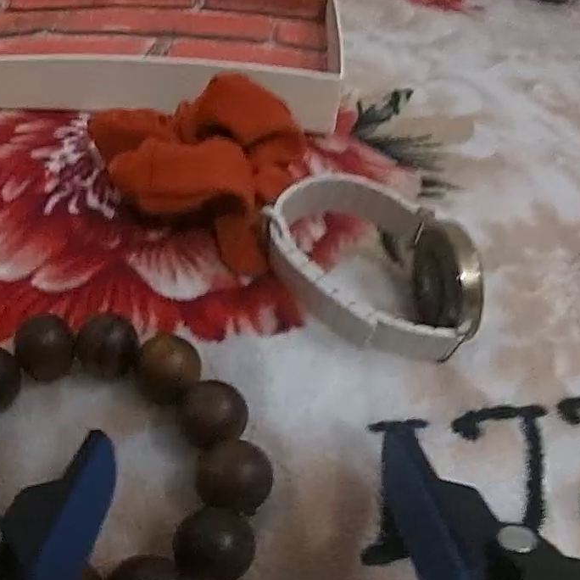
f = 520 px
Tell me which of the brick-patterned tray seen at x=30, y=41 and the white-strap watch seen at x=440, y=259 sits nearer to the lens. Return JSON. -> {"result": "white-strap watch"}
Tell me the width of the white-strap watch seen at x=440, y=259 in the real world. (in centimetres) Return JSON. -> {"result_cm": 7.9}
